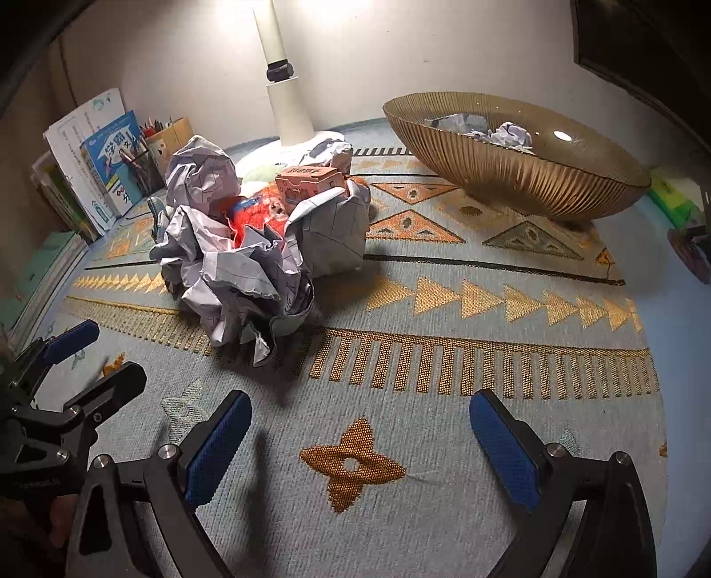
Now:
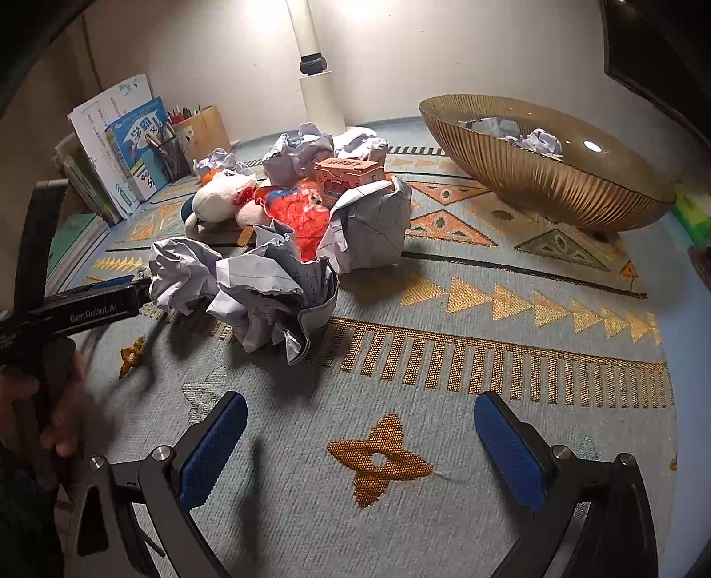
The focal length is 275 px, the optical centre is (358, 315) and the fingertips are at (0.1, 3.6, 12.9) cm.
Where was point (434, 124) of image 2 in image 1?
[397, 125]
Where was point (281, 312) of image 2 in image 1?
[254, 314]
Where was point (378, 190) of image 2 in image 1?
[332, 198]
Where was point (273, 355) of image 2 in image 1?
[243, 365]
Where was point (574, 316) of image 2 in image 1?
[548, 308]
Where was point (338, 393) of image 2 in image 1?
[308, 400]
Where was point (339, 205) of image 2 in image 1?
[293, 219]
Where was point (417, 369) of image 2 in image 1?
[385, 372]
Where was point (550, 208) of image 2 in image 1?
[518, 201]
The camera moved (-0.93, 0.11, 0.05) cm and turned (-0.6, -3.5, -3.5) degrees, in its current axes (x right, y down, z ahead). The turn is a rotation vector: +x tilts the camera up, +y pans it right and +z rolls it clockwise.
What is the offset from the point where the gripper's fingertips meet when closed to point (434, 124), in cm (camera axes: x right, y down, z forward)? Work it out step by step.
Same point in image 1: (397, 125)
Lens distortion: too large to triangulate
Estimated depth ≈ 16.6 cm
Right of the camera ≈ 5.7 cm
Down from the camera ≈ -14.5 cm
Offset = (right, down, depth) - fingertips = (5.7, -14.5, 16.6) - (0.1, 3.6, 12.9) = (5.6, -18.1, 3.7) cm
Between the fingers? no
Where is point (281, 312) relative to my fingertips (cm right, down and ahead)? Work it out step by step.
Same point in image 1: (254, 314)
Lens distortion: too large to triangulate
Estimated depth ≈ 12.5 cm
Right of the camera = (x - centre x) · depth / focal length = (281 - 358) · 12.5 / 275 = -3.5 cm
Down from the camera = (y - centre y) · depth / focal length = (312 - 315) · 12.5 / 275 = -0.1 cm
Offset = (right, down, depth) - fingertips = (-3.5, -0.1, 12.5) - (0.1, 3.6, 12.9) = (-3.6, -3.7, -0.4) cm
Between the fingers? no
